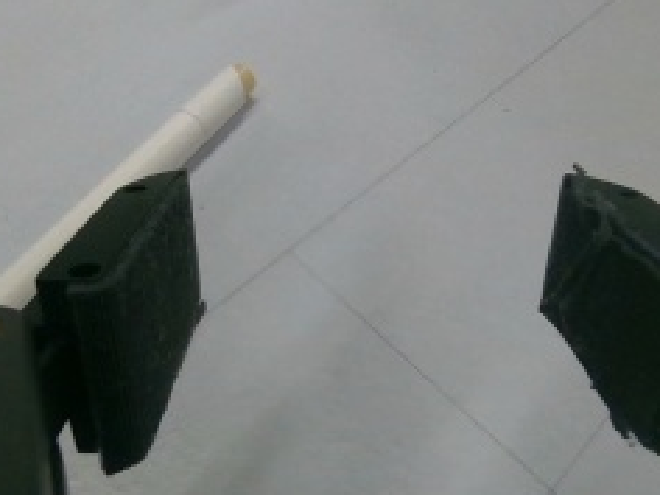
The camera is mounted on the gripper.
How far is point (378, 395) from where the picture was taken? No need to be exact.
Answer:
approximately 0.15 m
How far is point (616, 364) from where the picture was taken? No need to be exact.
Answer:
approximately 0.09 m
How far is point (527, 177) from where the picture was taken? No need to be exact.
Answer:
approximately 0.19 m
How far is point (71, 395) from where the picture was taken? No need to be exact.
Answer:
approximately 0.08 m
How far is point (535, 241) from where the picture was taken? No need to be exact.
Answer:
approximately 0.18 m
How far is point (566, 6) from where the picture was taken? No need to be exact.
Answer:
approximately 0.24 m
